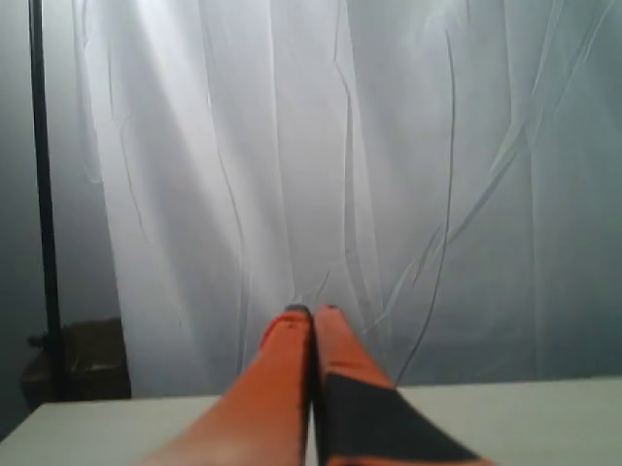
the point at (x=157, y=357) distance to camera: 85 centimeters.
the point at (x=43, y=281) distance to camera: 89 centimeters.
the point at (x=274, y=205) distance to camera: 81 centimeters.
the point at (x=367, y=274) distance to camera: 82 centimeters.
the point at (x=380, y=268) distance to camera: 82 centimeters.
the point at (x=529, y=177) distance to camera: 78 centimeters.
